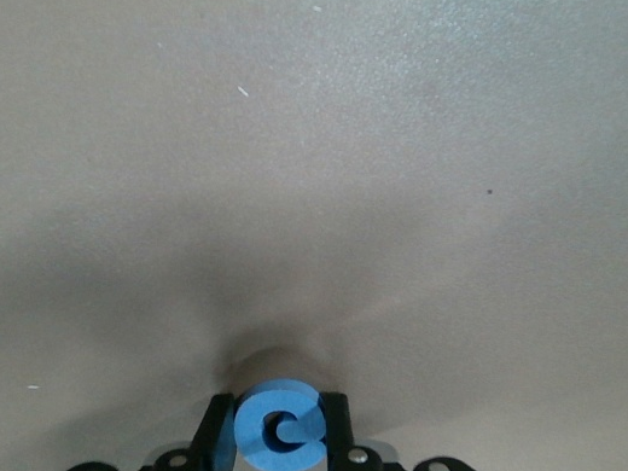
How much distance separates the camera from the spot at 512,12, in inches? 5.4 in
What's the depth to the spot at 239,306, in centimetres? 15.1 cm
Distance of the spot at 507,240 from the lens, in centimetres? 14.8 cm
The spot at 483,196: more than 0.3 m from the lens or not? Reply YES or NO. NO
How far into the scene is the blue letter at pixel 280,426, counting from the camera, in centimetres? 14.7 cm
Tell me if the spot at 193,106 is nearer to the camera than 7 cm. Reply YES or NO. NO
